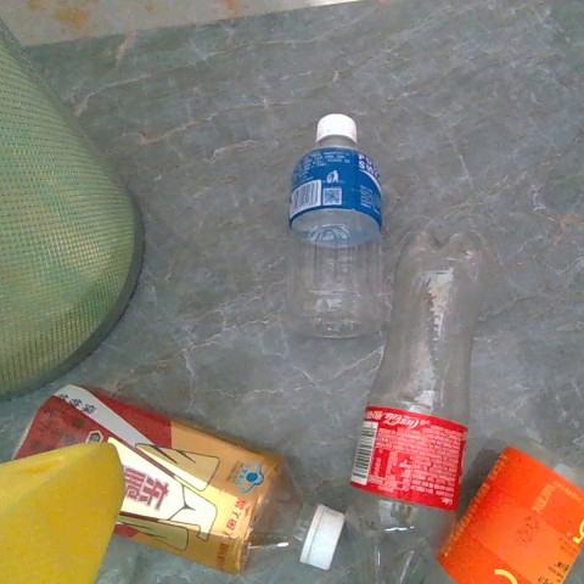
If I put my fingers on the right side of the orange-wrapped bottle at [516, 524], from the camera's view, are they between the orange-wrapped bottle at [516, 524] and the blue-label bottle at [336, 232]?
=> no
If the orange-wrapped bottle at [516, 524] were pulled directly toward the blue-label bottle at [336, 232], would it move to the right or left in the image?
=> left
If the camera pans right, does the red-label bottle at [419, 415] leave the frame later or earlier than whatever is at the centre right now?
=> later
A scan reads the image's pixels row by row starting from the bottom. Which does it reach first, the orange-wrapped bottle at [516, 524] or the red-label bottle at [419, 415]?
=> the orange-wrapped bottle
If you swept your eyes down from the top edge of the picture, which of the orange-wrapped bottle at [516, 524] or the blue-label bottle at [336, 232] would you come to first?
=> the blue-label bottle
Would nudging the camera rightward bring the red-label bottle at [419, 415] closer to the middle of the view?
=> yes
